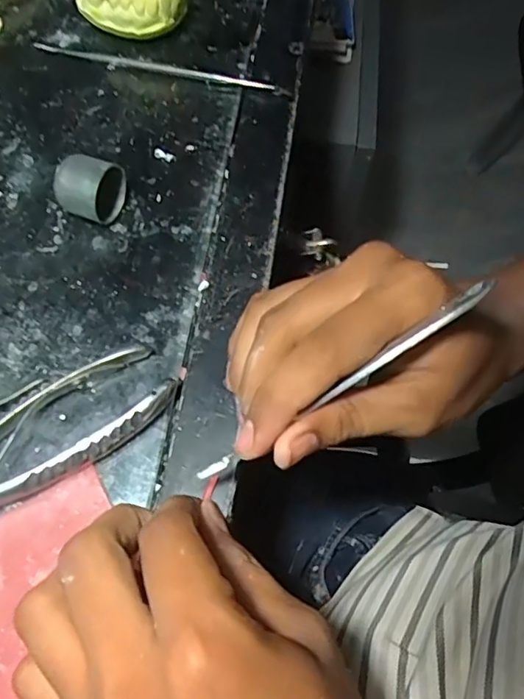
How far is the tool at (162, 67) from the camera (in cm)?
34.2
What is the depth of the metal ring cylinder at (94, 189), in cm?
28.5
